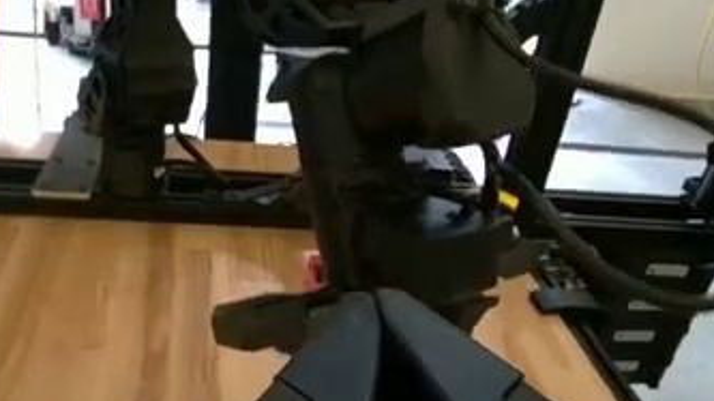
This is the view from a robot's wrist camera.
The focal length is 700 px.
How much distance separates the camera from the spot at pixel (652,170), in cm? Answer: 284.6cm
The spot at pixel (534,144) closer than 50cm to the lens? Reply YES or NO. Answer: NO
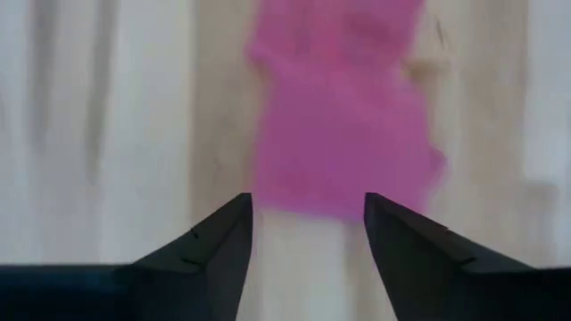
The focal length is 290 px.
How much distance separates the camera from the spot at pixel (285,276), in cm? Answer: 17.0cm
The spot at pixel (525,186) closer than 38cm to the lens? Reply YES or NO. Answer: YES
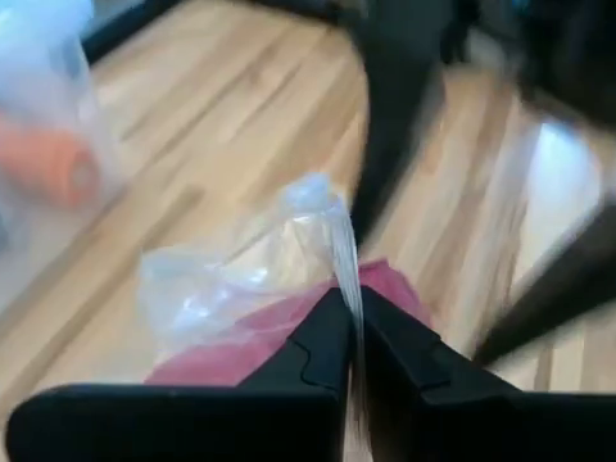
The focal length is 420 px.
How much distance separates the camera from the spot at pixel (291,44), in cm? Answer: 46.9cm
The spot at pixel (113,80) closer than 60cm to the lens? Reply YES or NO. Answer: YES
